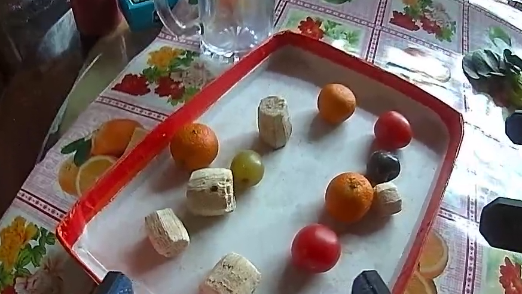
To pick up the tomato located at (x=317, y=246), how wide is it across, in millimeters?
~31 mm
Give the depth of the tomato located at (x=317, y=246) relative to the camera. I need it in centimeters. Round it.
~22 cm
